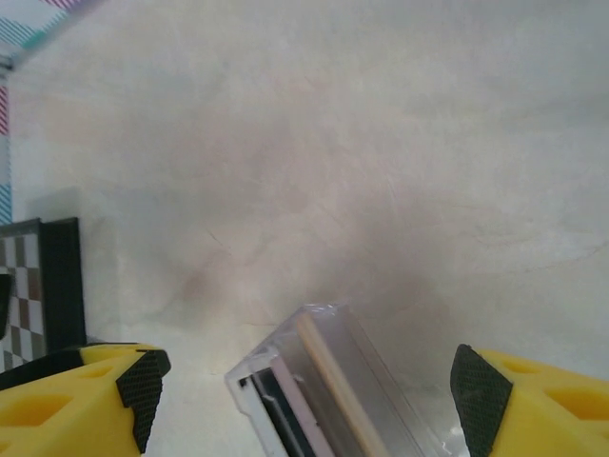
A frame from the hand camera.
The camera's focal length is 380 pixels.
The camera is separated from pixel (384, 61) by 21.0 cm.
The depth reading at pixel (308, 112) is 24.4 cm.
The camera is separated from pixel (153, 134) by 35.4 cm.
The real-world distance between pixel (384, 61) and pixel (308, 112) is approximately 5.7 cm.
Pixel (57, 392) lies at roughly 7.1 cm from the camera.
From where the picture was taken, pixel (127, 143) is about 38.3 cm away.
